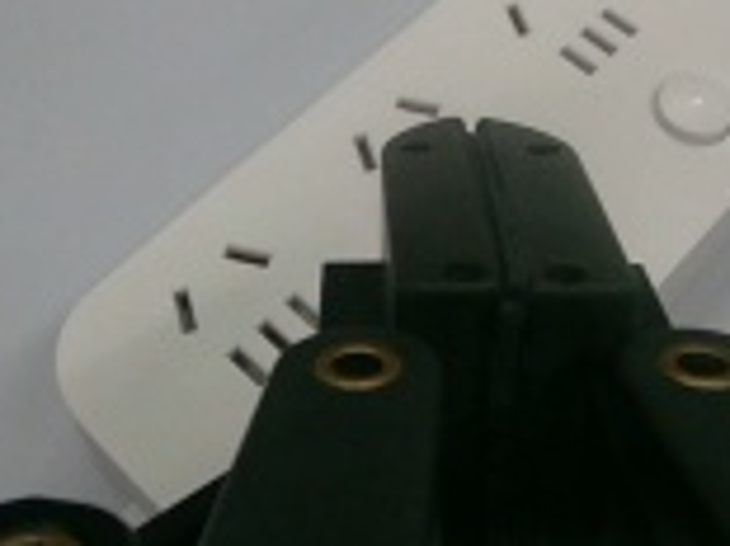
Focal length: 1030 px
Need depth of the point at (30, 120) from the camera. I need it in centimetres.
22.2
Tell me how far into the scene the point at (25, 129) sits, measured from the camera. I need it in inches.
8.7
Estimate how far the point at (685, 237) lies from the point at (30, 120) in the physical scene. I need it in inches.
5.4
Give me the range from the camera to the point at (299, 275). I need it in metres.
0.171
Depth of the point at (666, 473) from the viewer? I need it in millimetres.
69
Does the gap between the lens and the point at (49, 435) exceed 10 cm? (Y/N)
Y
